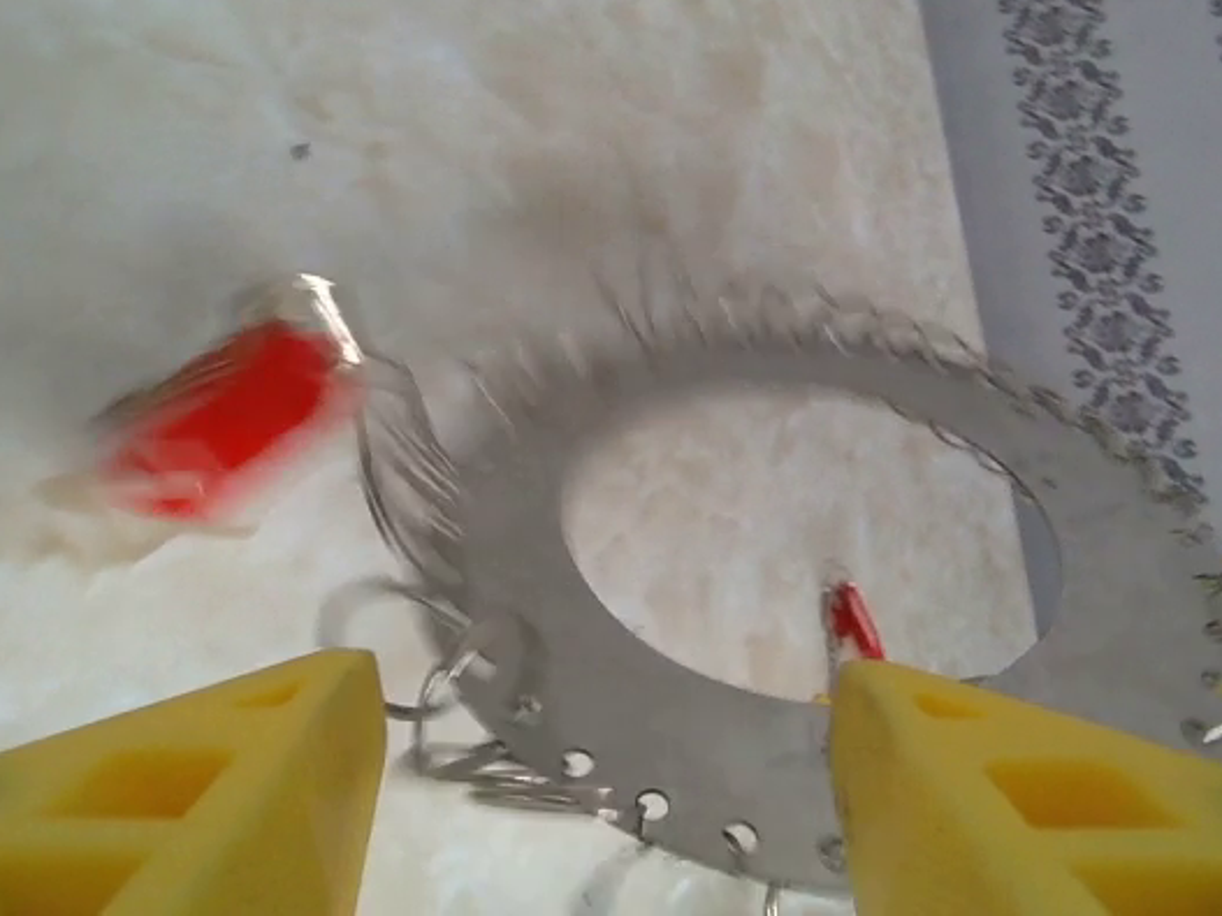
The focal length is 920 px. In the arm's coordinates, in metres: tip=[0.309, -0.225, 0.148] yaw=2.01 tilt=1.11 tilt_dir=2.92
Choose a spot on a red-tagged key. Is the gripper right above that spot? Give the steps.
Red-tagged key: at (195, 439)
Spot straight below the gripper: (66, 685)
Error right in the picture ≈ 0.007 m
Error up in the picture ≈ 0.046 m
Picture right, in the arm's axes = (cos(yaw), sin(yaw)) = (cos(2.01), sin(2.01)) = (-0.425, 0.905)
Picture up, in the arm's axes = (-sin(yaw), cos(yaw)) = (-0.905, -0.425)
Move = error right * picture right + error up * picture up = 0.007 * (-0.425, 0.905) + 0.046 * (-0.905, -0.425) = (-0.045, -0.013) m
Target = tip + move = (0.309, -0.225) + (-0.045, -0.013) = (0.264, -0.238) m
Length of the move = sqrt((-0.045)^2 + (-0.013)^2) = 0.047 m
Lined up (within 0.02 m)? 0.047 >= 0.02, so no
